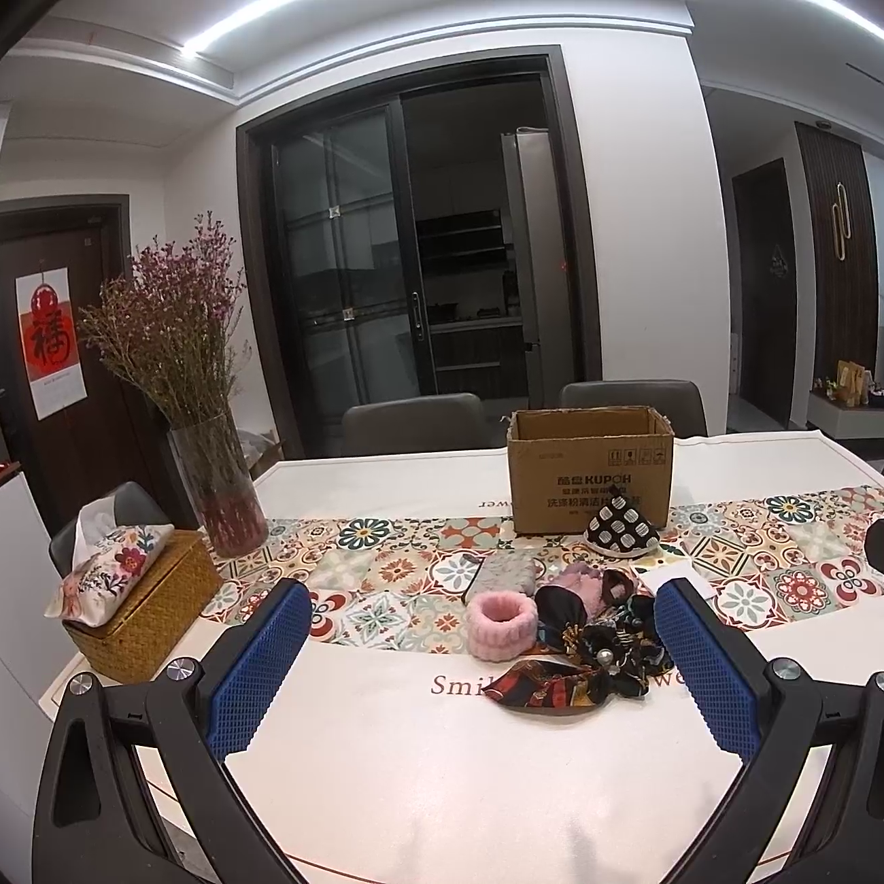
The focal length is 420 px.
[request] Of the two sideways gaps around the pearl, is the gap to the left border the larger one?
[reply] yes
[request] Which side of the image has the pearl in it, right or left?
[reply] right
